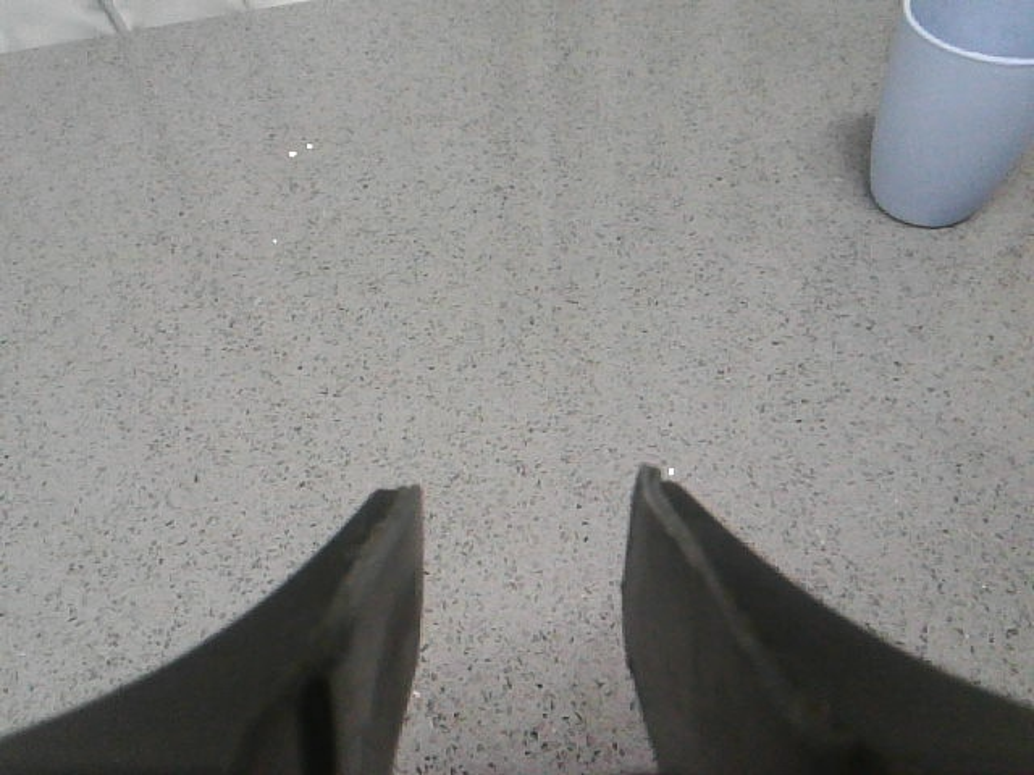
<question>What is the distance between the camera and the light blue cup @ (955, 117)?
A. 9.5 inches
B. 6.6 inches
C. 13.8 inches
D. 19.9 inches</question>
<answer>C</answer>
